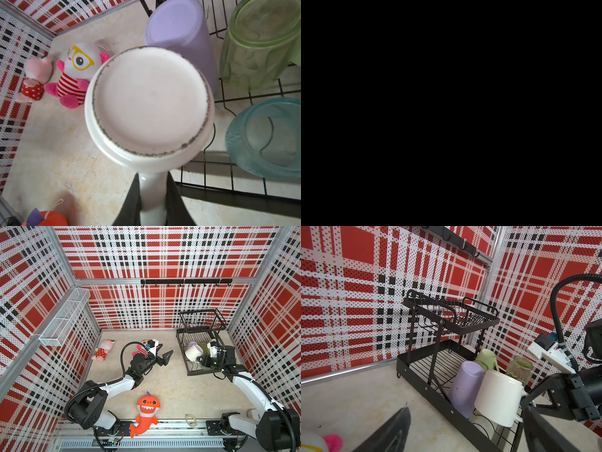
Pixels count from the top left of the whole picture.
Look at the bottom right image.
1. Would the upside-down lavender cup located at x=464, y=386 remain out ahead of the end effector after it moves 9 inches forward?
nope
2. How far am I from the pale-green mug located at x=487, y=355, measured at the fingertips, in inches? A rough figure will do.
15
